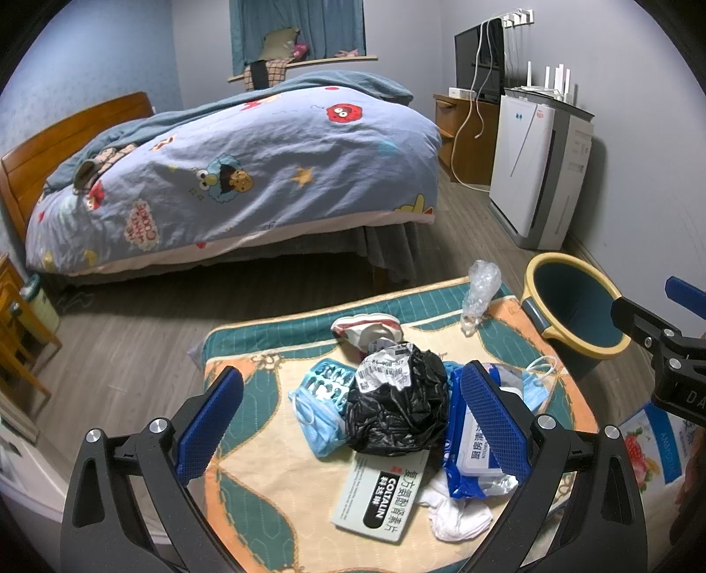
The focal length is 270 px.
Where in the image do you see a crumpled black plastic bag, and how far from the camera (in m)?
(397, 406), 0.240 m

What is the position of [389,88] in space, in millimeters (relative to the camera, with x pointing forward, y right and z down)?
(588, 98, -554)

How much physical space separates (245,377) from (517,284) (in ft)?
2.703

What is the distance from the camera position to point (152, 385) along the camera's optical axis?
1.857 feet

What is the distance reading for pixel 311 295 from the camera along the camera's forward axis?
0.788 m

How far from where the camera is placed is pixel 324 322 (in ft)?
1.293

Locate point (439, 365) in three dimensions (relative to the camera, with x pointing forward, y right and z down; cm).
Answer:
(27.5, 9.2, 8.0)

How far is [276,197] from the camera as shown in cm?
54.3

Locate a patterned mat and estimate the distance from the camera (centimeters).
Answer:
(247, 485), 23.4 centimeters

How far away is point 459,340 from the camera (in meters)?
0.370

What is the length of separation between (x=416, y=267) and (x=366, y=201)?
40.4cm

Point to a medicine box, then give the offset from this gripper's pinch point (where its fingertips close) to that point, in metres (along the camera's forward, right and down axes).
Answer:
(380,498), offset (0.074, 0.026, 0.164)

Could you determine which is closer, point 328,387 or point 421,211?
point 328,387

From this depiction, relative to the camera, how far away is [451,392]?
0.249 meters

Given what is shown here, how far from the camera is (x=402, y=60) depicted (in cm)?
201.8

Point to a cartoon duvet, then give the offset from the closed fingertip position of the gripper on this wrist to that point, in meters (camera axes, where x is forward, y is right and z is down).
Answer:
(247,172), offset (0.405, -0.237, -0.301)

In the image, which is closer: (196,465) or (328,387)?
(196,465)

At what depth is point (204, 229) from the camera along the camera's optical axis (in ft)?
1.961

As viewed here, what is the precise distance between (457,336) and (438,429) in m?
0.181

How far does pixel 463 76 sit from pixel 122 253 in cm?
198.4

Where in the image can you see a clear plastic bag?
(481,287)

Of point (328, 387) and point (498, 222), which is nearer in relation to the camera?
point (328, 387)
